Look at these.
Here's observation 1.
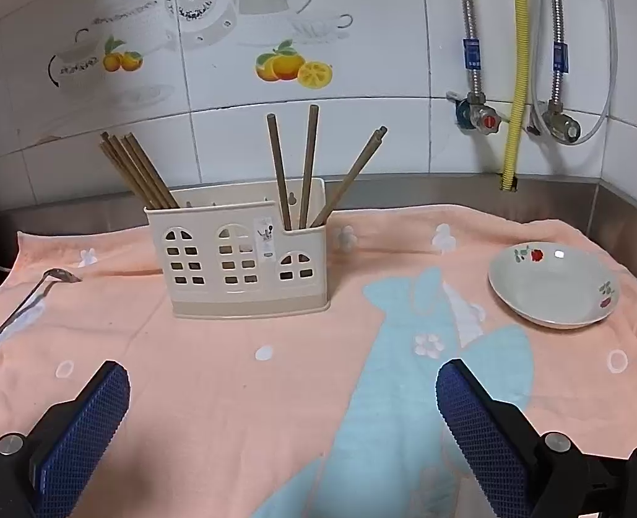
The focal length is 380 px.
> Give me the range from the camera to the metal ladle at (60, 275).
0.484 meters.
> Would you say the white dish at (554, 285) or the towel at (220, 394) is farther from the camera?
The white dish.
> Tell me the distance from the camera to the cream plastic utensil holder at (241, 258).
0.401 meters.
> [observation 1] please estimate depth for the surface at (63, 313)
0.438 meters.
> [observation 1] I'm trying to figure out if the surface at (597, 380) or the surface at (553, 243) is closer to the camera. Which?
The surface at (597, 380).
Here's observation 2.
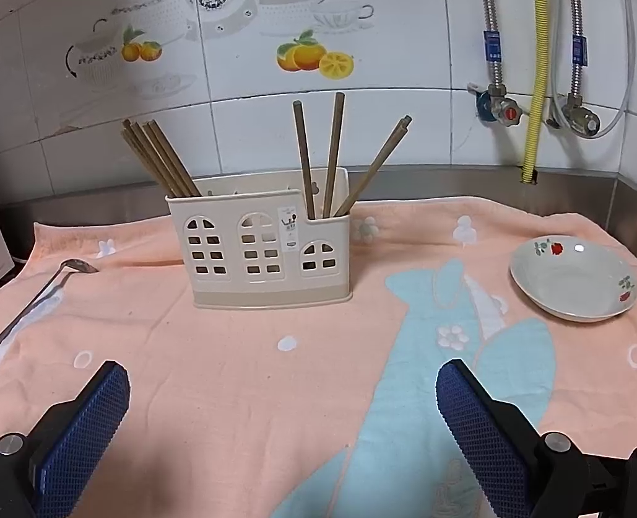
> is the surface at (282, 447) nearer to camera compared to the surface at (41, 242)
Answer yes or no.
Yes.
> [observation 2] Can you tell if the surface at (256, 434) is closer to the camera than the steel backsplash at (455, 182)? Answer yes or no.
Yes.
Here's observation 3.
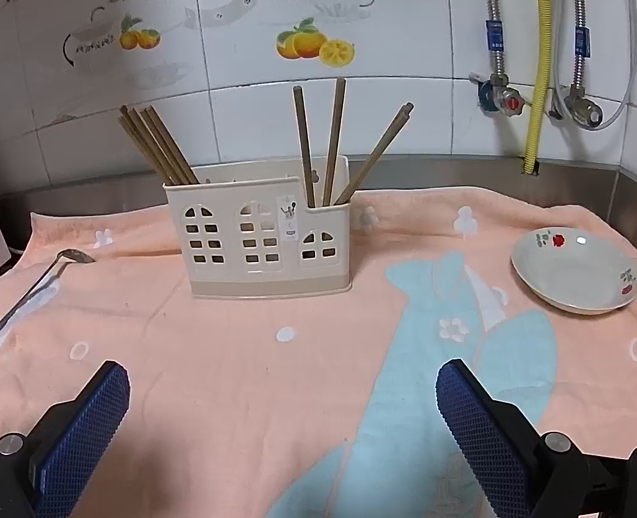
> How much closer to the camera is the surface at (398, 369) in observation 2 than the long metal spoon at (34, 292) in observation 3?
0.084 meters.
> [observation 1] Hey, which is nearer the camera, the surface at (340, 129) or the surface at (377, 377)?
The surface at (377, 377).
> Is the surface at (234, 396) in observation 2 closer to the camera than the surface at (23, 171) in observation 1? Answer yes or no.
Yes.
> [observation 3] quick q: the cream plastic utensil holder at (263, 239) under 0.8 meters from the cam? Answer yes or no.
Yes.
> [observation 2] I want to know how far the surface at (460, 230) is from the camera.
0.518 meters.
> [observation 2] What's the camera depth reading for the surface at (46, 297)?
0.450 meters.
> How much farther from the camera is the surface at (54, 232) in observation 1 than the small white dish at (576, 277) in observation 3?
0.128 meters.
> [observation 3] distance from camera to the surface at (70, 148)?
0.509 meters.
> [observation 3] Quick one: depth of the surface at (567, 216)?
0.469 meters.
